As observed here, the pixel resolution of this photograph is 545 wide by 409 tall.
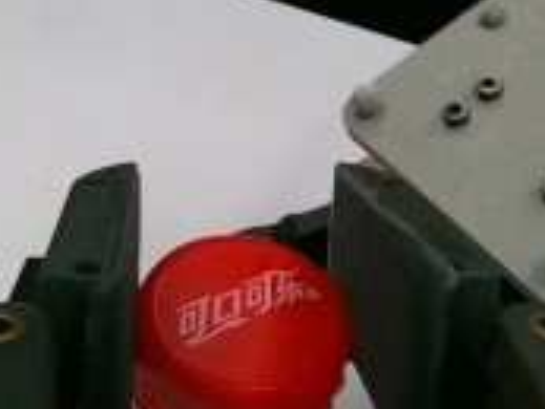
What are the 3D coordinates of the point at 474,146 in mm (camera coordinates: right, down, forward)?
(34, -10, 121)

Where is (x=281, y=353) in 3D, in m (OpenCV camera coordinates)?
(0.001, 0.021, 0.095)

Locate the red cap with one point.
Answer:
[240, 319]

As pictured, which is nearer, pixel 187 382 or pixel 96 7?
pixel 187 382

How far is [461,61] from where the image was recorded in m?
0.13

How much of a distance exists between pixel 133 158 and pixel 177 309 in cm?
28.6

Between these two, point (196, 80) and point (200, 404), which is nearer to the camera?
point (200, 404)

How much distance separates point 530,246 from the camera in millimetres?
112

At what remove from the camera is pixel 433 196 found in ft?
0.39

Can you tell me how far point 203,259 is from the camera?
0.11 meters

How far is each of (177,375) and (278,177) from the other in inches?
11.58

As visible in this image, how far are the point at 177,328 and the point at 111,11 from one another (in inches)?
16.12

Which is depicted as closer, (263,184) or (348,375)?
(348,375)

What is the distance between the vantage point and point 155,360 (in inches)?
3.70

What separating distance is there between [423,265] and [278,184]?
29.5cm

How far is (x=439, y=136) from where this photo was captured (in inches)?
4.89

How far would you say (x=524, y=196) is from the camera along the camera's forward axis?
116 mm

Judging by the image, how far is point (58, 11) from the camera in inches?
17.88
